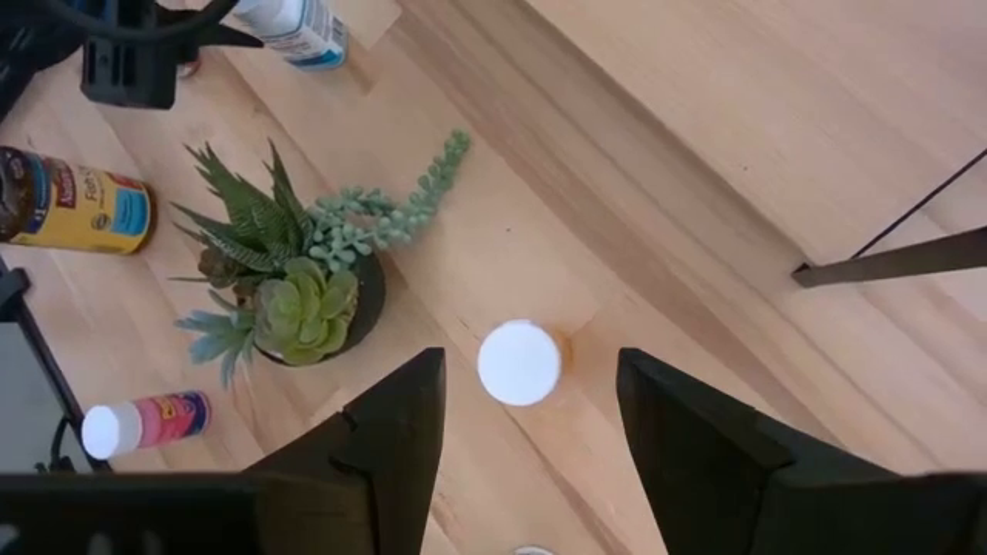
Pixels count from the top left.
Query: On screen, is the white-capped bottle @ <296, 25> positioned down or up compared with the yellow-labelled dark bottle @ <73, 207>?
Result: up
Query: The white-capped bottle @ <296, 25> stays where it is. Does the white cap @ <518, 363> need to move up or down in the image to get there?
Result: up
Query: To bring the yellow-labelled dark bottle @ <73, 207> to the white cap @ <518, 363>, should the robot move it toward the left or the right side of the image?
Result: right
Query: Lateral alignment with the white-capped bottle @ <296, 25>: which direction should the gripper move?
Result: left
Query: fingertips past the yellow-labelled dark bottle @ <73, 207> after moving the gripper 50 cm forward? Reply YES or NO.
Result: YES
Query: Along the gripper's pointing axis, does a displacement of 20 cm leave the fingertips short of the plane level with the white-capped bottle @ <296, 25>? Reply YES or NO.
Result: YES
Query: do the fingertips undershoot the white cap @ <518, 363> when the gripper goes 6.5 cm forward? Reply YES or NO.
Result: YES
